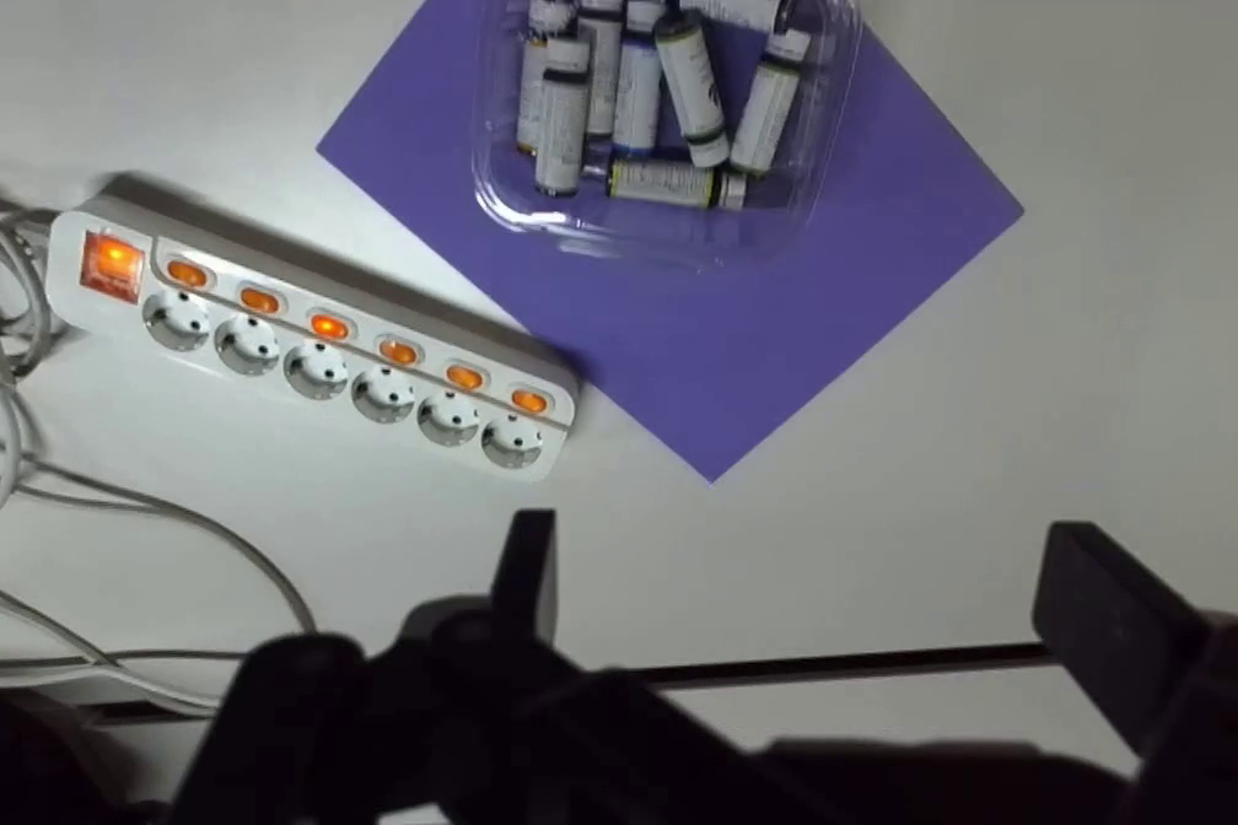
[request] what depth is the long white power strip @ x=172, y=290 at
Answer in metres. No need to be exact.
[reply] 0.52 m
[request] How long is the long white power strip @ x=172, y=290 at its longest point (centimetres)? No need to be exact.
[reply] 31 cm
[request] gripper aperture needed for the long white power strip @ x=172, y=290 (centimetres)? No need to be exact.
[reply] 8 cm
